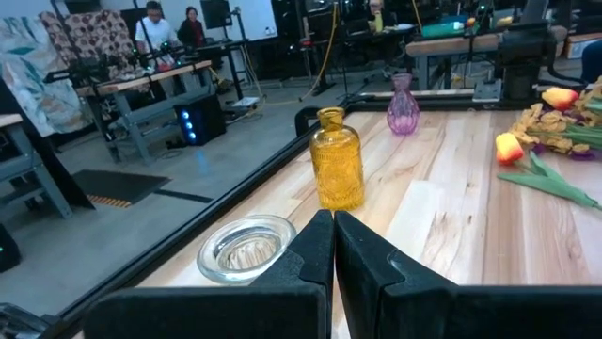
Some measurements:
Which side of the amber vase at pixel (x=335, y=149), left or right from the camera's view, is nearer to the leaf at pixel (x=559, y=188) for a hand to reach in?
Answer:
right
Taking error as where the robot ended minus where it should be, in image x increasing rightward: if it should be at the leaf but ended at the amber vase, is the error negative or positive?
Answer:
negative
